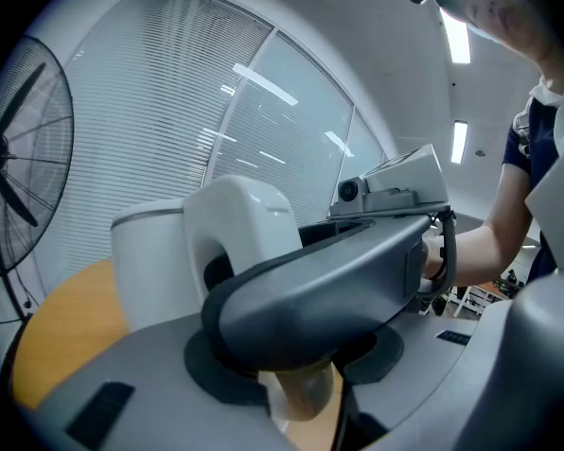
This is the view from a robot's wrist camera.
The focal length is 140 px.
What is the distance between the surface at (187, 131) and the surface at (319, 123), measured point to point? No need to be exact.
=> 97 cm
Which is closer: the surface at (319, 123), the surface at (173, 194)?
=> the surface at (173, 194)
What's the z-distance of the surface at (187, 131) from the camera? No need to be exact.
=> 57 cm
Give me the depth of the surface at (317, 130). No need to be exact.
=> 102 cm
Which is nearer to us in this shot, the surface at (312, 142) or the surface at (354, 106)?
=> the surface at (312, 142)
How far away does the surface at (394, 113) sit from the point where this was shot? No need to be exact.
=> 176 cm
